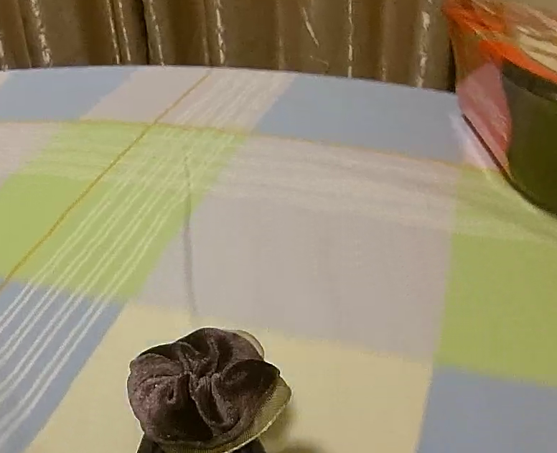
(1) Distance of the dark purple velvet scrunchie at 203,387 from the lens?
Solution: The dark purple velvet scrunchie at 203,387 sits about 0.121 metres away.
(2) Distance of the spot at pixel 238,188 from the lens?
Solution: The spot at pixel 238,188 sits about 0.322 metres away.
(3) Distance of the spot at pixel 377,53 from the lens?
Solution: The spot at pixel 377,53 sits about 1.295 metres away.
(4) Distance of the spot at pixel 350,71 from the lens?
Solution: The spot at pixel 350,71 sits about 1.346 metres away.
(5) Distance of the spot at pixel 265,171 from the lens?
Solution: The spot at pixel 265,171 sits about 0.336 metres away.
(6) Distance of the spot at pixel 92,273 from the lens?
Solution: The spot at pixel 92,273 sits about 0.266 metres away.
